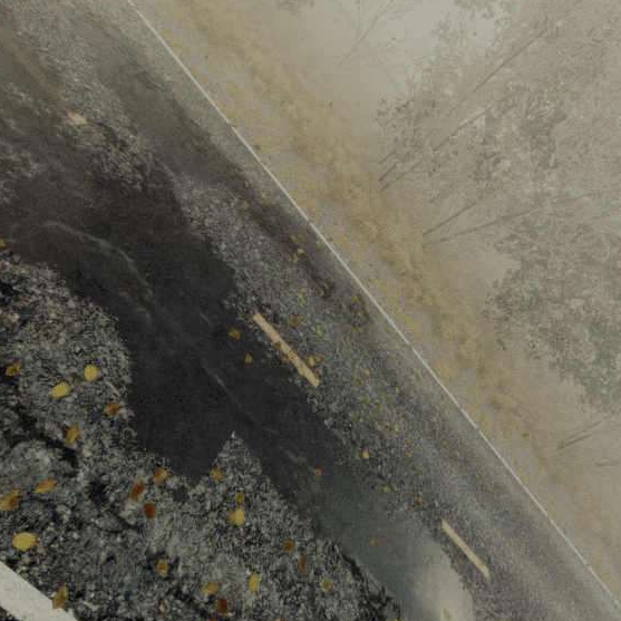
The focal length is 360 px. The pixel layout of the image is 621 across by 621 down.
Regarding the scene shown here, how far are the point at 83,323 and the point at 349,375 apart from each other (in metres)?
4.25

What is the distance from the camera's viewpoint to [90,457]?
10.8 feet

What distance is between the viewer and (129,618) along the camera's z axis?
120 inches

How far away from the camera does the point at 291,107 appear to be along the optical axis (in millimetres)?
10075

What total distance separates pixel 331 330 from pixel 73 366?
4.22 metres

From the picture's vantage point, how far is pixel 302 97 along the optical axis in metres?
12.1

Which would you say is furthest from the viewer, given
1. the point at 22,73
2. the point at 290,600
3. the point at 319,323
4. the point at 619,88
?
the point at 619,88

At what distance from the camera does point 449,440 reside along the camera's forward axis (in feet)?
26.7

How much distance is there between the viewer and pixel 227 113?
7923mm

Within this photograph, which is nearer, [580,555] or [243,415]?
[243,415]

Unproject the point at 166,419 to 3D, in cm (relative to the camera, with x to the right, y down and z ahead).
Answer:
(-153, 116, 388)

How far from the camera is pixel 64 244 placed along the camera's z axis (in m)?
3.89

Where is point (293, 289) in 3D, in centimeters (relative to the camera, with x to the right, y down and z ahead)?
(-30, -40, 647)

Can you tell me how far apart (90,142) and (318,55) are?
1478cm

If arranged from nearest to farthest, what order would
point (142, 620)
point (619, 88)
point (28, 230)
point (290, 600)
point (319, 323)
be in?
point (142, 620), point (28, 230), point (290, 600), point (319, 323), point (619, 88)

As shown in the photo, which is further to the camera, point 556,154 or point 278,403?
point 556,154

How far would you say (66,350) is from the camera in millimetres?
3500

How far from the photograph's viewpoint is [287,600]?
13.0 feet

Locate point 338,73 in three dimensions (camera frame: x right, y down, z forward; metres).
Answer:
(1.31, -11.04, 16.11)

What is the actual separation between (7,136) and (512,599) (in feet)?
35.4

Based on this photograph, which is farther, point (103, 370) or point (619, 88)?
point (619, 88)

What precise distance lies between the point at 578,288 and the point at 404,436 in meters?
10.7

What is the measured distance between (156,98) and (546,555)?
524 inches
